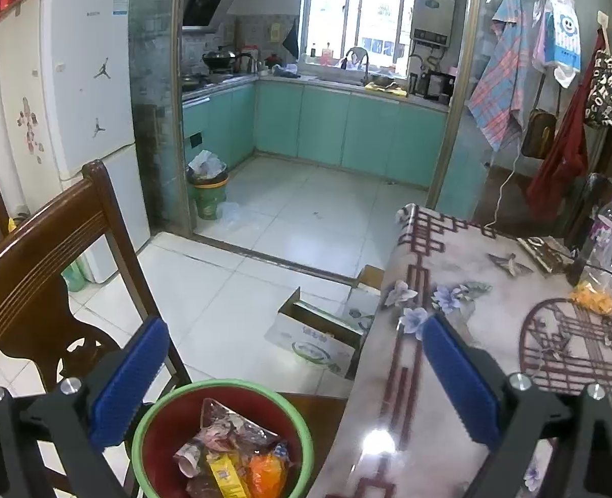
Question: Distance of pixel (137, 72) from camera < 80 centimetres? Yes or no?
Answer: no

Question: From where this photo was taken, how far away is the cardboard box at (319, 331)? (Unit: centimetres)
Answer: Maybe 112.2 centimetres.

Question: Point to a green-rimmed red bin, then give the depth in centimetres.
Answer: (293, 422), 38.3 centimetres

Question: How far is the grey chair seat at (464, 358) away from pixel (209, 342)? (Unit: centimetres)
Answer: I don't see the grey chair seat anywhere in the frame.

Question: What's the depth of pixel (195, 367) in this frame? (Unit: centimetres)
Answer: Roughly 113.4 centimetres from the viewpoint.

